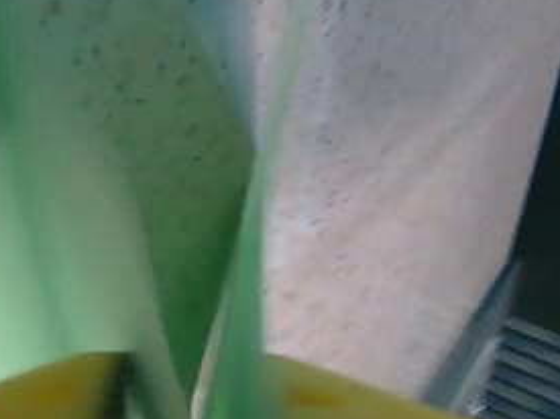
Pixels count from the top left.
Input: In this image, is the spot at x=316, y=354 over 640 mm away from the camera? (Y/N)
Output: N.
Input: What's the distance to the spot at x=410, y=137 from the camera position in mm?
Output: 304
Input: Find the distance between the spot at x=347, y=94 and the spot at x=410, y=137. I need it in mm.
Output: 78
